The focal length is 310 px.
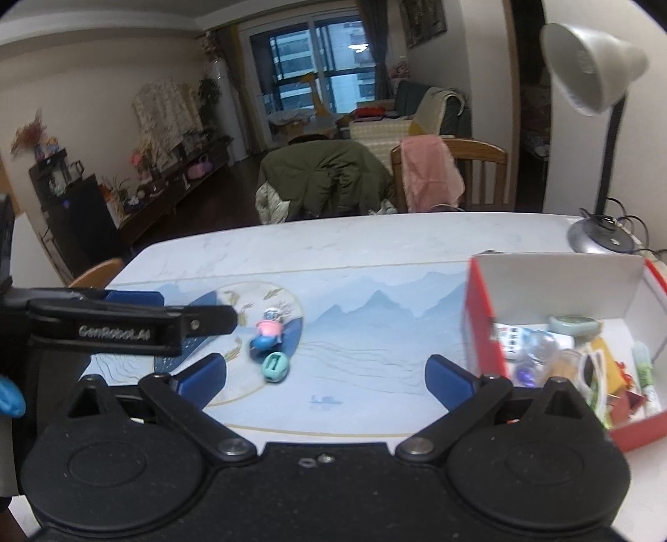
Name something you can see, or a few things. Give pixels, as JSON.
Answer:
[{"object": "clear bottle", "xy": [538, 346]}]

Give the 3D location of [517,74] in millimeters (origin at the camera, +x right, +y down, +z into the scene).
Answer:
(1239, -1372, 1384)

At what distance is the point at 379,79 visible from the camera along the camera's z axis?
388.2cm

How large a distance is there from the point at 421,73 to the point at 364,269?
3414 mm

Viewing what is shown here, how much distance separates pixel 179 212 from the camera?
3300 millimetres

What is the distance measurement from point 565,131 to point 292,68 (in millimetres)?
4499

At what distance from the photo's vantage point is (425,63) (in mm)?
2508

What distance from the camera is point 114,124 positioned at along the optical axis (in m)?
2.333

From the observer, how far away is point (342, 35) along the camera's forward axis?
11.567 feet

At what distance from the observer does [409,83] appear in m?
3.179

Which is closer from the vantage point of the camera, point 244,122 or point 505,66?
point 505,66

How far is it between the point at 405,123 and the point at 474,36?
107.3 cm

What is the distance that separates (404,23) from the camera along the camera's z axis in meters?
2.891

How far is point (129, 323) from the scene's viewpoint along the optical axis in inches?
4.77

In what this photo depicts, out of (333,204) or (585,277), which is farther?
(333,204)

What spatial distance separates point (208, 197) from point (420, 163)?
3.107 metres

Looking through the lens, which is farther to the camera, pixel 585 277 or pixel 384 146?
pixel 384 146

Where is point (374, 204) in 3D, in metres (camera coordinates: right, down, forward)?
(0.191, -0.325, 1.227)
